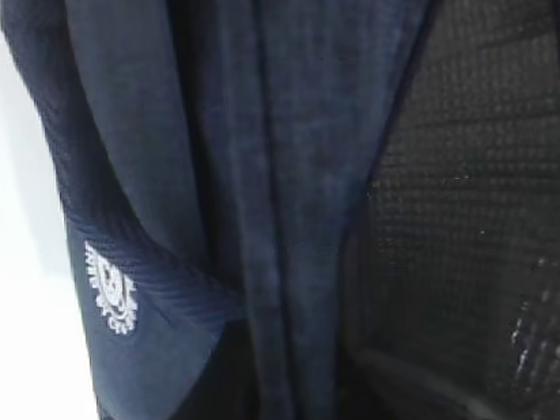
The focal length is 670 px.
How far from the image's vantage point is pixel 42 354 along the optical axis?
1.112ft

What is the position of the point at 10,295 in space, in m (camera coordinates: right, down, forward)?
(-0.136, 0.043, 0.337)

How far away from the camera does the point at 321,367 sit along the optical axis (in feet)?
0.301

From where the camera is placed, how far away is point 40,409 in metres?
0.341

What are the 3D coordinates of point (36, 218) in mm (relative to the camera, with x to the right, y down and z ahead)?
(-122, 4, 333)

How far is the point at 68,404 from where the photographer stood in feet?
1.119

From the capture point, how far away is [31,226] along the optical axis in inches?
13.13

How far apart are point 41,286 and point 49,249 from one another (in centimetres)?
1.9

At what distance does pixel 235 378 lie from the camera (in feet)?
0.315

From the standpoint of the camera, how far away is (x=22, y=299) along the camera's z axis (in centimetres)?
33.7

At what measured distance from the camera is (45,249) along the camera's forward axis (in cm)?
33.5

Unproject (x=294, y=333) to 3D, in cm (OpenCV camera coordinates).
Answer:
(0.2, 1.7, 9.1)

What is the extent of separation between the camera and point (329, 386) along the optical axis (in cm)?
9.3
